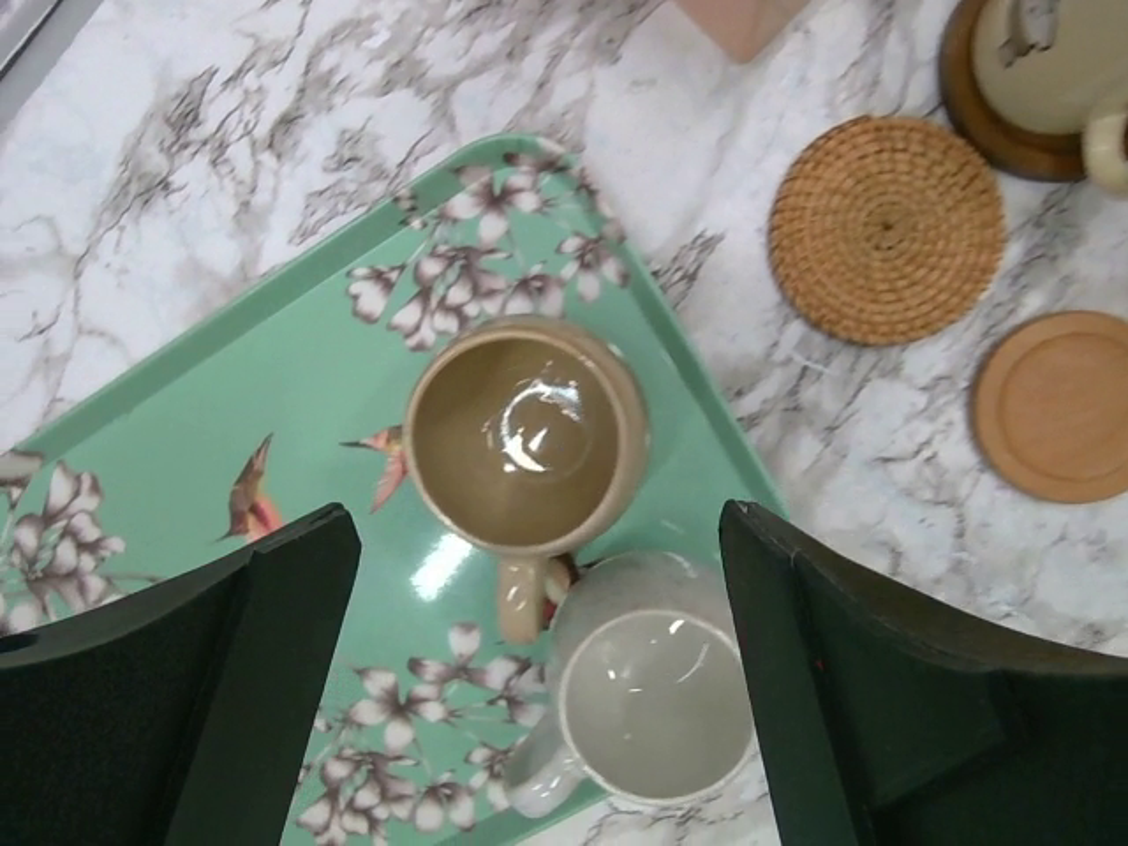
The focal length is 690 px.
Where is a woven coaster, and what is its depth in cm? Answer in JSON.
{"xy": [887, 215], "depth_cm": 32.3}
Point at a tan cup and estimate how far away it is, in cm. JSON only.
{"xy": [526, 436], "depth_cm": 33.4}
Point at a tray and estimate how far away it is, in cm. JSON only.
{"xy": [217, 441], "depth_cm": 36.4}
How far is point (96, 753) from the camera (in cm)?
6.6
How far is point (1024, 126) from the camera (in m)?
0.306
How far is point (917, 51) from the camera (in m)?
0.322
